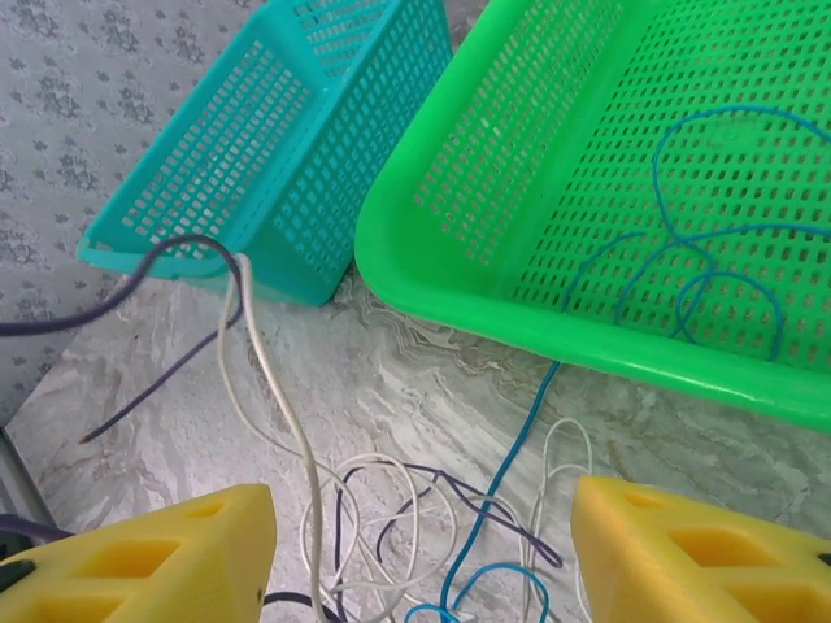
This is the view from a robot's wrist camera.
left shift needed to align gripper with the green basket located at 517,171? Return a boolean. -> false
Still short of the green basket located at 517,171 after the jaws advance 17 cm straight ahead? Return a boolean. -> true
